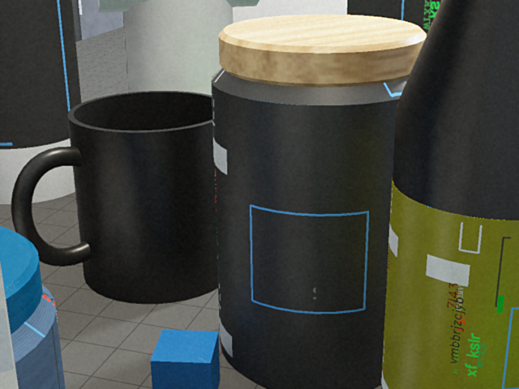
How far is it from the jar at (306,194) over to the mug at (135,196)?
12.5 cm.
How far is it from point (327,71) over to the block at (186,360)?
12.8 cm.
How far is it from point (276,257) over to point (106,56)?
79.9 cm.
